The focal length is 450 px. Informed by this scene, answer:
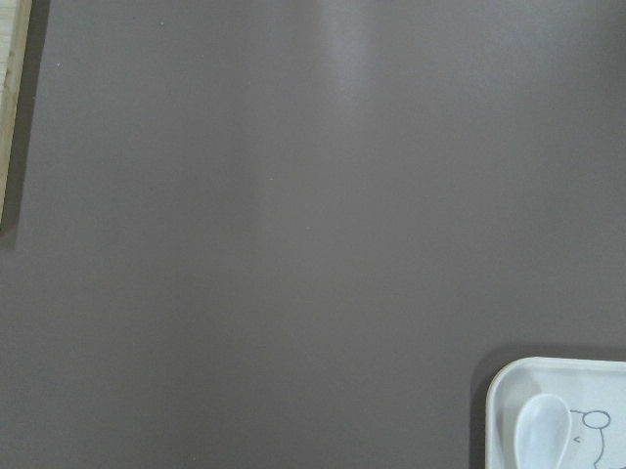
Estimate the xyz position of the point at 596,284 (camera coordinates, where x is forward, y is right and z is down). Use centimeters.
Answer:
(32.6, 20.3, 3.4)

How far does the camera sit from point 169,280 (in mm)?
330

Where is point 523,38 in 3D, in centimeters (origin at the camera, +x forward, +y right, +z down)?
(35.0, 16.2, -15.3)

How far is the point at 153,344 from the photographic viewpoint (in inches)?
12.75

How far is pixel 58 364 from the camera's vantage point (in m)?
0.323

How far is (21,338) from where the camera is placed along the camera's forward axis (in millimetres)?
326

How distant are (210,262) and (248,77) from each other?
0.144 meters

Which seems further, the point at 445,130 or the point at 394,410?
the point at 445,130

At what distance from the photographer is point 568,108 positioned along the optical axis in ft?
1.124

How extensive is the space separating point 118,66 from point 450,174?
0.266 meters

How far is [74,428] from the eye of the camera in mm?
317

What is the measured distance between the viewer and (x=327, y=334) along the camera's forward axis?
32.3cm

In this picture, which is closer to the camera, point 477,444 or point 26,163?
point 477,444

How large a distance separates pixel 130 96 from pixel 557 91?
0.325 metres

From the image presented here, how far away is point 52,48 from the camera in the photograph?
0.353 m

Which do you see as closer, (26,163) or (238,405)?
(238,405)

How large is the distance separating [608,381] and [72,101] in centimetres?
44.2

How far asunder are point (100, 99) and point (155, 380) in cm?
21.5

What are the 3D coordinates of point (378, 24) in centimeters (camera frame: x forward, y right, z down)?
(35.3, 5.0, -16.5)

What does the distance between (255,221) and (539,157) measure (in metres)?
0.216

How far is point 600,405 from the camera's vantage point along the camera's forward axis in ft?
1.031
